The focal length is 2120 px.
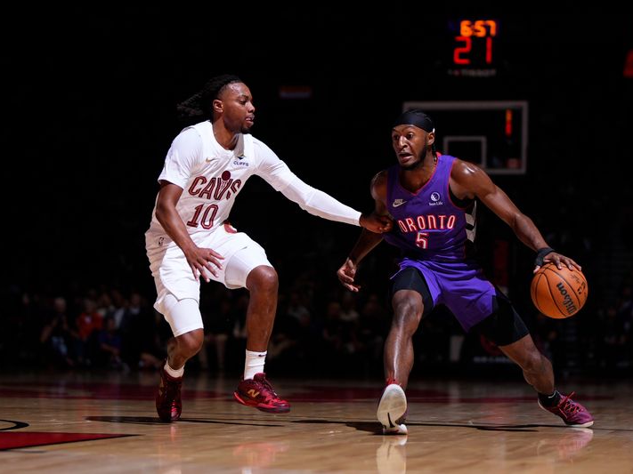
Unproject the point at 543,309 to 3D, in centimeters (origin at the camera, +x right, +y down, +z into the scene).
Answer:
(112, 36, 1048)

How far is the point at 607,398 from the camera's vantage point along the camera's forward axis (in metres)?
17.2

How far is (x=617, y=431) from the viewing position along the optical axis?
35.8 feet

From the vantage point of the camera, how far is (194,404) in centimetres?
1494

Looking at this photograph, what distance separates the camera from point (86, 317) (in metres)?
29.6

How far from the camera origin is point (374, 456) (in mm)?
8429

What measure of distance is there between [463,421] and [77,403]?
12.7 ft

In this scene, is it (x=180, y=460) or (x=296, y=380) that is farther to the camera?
(x=296, y=380)

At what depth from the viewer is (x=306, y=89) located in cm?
3659

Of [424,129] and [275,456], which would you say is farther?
[424,129]

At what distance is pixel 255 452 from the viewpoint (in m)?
8.66

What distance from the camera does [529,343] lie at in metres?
11.2

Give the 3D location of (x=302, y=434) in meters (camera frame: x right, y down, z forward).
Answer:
(-0.07, 0.95, 10.23)

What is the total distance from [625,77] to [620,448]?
25.7 meters

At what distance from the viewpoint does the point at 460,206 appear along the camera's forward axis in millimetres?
11154

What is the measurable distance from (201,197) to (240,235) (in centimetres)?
56

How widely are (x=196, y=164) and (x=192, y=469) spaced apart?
4.07 meters

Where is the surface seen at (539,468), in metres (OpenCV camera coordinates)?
(0.83, 0.86, 7.91)

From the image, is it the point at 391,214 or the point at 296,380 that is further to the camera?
the point at 296,380

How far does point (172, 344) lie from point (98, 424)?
80 centimetres

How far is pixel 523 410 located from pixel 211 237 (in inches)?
128

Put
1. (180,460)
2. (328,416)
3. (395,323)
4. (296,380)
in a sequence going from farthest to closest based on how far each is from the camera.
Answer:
(296,380)
(328,416)
(395,323)
(180,460)

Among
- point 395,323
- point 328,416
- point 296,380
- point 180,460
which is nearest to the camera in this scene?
point 180,460
